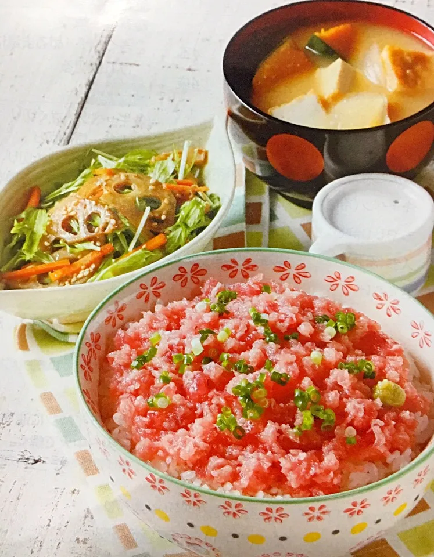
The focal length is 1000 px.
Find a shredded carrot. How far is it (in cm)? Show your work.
Position in the image: (82, 263)
Edges: (51, 279), (113, 248)
Span in the image = √((113 − 51)² + (279 − 248)²) = 69 px
True span ≈ 3.6 cm
Distance = focal length × true span / span in the image = 1000 × 3.6 / 69 = 52.2 cm
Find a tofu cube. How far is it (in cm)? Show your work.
Position in the image: (359, 111)
Edges: (330, 118), (387, 105)
Span in the image = √((387 − 330)² + (118 − 105)²) = 58 px
True span ≈ 2.9 cm
Distance = focal length × true span / span in the image = 1000 × 2.9 / 58 = 50.0 cm
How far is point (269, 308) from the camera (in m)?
0.42
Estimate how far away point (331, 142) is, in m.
0.48
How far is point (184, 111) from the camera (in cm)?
66.7
